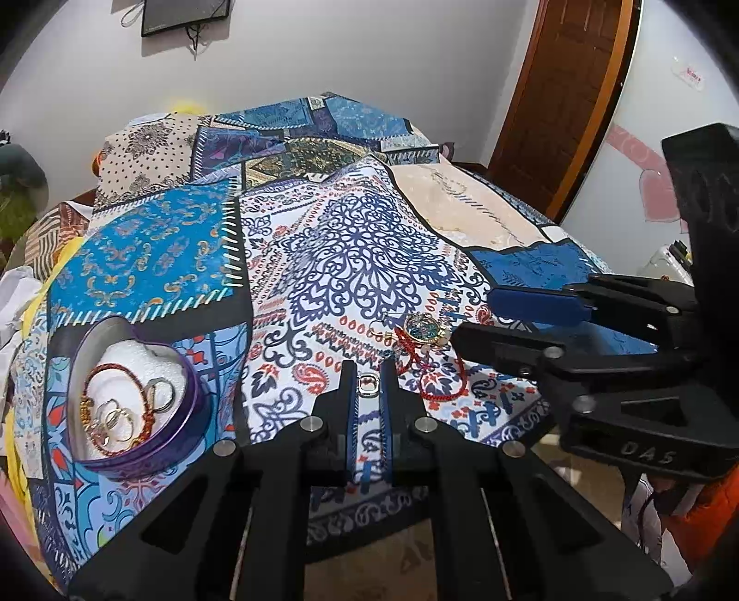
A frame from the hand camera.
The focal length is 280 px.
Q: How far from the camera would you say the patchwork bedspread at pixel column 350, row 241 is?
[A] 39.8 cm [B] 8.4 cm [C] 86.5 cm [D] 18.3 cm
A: [D]
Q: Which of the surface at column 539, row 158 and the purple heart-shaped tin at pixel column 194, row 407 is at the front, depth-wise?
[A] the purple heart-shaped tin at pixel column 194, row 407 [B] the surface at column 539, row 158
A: [A]
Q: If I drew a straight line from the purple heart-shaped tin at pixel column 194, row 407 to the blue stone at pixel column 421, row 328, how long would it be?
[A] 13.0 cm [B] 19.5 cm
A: [A]
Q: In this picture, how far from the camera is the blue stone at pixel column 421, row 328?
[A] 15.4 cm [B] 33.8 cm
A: [A]
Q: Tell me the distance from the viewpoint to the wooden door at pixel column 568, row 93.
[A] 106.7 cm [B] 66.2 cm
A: [A]
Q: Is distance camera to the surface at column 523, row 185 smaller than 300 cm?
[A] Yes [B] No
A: [A]
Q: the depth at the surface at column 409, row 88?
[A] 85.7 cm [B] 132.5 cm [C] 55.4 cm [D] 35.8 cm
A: [B]
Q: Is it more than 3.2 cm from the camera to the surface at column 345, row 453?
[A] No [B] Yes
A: [B]
